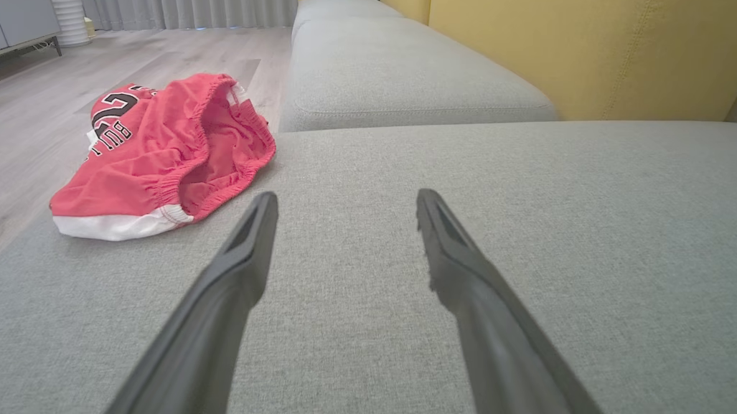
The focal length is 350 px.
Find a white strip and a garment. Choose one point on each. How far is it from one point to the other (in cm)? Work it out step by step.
White strip: at (113, 228), depth ≈ 28.3 cm
Garment: at (181, 138), depth ≈ 36.7 cm
Offset across the image ≈ 8.3 cm
Depth offset = 36.7 - 28.3 = 8.4 cm
Distance = √(offset across the image² + depth offset²) = √(8.3² + 8.4²) = 11.8 cm
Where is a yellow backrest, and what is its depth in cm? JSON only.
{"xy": [621, 6], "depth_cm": 59.8}
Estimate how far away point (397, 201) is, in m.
0.322
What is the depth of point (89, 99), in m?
1.699
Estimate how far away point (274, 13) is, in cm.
354.4
